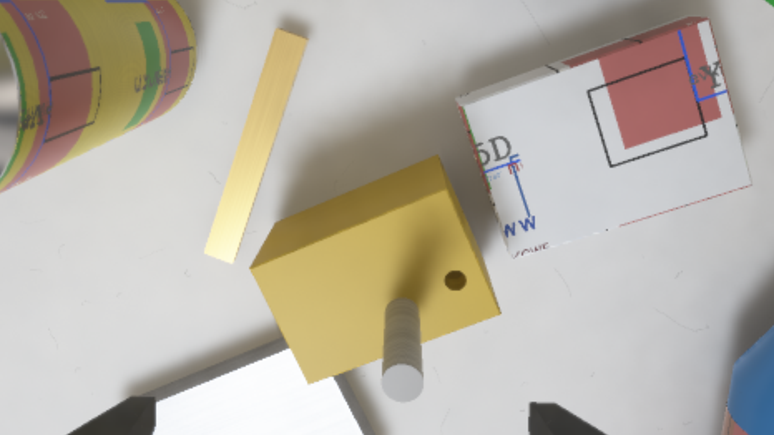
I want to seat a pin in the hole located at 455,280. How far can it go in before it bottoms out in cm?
roughly 1.0 centimetres
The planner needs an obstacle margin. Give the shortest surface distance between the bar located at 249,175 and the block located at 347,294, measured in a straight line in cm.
roughly 1.0 centimetres
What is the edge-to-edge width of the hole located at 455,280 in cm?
roughly 0.7 centimetres
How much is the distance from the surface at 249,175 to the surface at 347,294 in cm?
roughly 6.4 centimetres
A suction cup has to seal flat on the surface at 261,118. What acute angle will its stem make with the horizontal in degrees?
roughly 90°
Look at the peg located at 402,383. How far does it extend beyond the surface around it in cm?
roughly 4.3 centimetres
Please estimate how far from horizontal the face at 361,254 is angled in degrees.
roughly 0°
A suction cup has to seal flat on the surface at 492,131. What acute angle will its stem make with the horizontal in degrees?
roughly 90°
